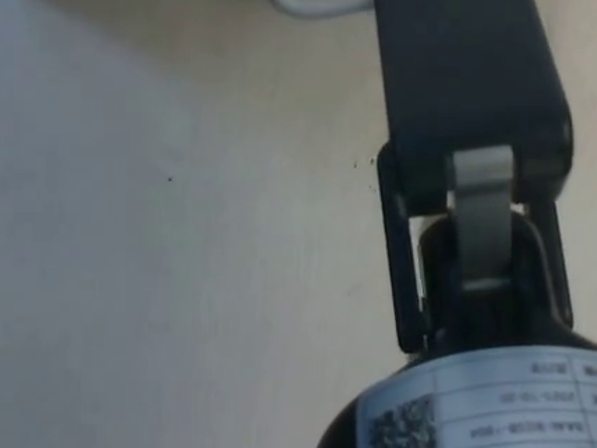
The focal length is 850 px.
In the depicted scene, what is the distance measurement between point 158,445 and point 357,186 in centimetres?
22.4

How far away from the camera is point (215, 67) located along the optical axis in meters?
0.519

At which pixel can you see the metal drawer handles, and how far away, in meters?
(315, 0), 0.227 meters

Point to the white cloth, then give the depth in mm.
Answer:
[89, 306], 555 mm

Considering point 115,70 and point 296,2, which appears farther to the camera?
point 115,70

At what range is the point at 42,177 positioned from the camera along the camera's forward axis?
21.02 inches

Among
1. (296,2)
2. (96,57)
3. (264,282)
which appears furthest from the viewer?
(264,282)

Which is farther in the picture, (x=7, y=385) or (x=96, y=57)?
(x=7, y=385)

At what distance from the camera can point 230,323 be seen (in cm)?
56.0

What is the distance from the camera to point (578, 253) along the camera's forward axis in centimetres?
55.2

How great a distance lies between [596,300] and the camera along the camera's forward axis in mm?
561

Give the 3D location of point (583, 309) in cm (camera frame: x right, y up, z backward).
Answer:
(19.1, -5.7, -56.2)

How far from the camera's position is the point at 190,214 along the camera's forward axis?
1.774 ft

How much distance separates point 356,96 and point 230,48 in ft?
0.268

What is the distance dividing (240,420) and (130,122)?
0.698ft

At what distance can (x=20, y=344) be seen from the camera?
561 mm

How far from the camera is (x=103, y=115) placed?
0.525 m

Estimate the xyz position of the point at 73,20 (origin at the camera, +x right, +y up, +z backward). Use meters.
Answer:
(-0.133, 0.120, -0.512)
